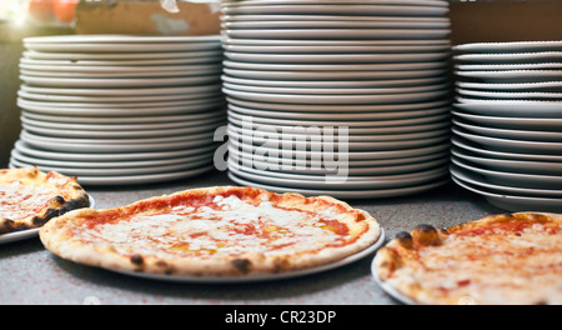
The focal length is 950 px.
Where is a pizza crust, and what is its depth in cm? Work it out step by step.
Position in the image: (212, 264)
Edge pixels: (43, 241), (380, 231)
Apparent size = sqrt((380 - 43)**2 + (241 - 231)**2) = 337 px
Actual size ~ 31.9 cm
Depth = focal length * actual size / apparent size = 950 * 31.9 / 337 = 89.9 cm
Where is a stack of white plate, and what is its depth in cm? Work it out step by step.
Position in the image: (120, 108)
Edge pixels: (20, 108), (222, 103)
Apparent size = sqrt((222 - 20)**2 + (108 - 103)**2) = 202 px
Actual size ~ 26.4 cm
Depth = focal length * actual size / apparent size = 950 * 26.4 / 202 = 124.2 cm
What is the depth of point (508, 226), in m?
0.977
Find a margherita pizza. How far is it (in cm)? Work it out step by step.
Position in the image: (212, 234)
Edge pixels: (40, 236), (380, 229)
Apparent size = sqrt((380 - 40)**2 + (236 - 229)**2) = 340 px
Actual size ~ 34.8 cm
Depth = focal length * actual size / apparent size = 950 * 34.8 / 340 = 97.2 cm
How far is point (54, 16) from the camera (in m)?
1.513
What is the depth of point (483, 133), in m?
1.062
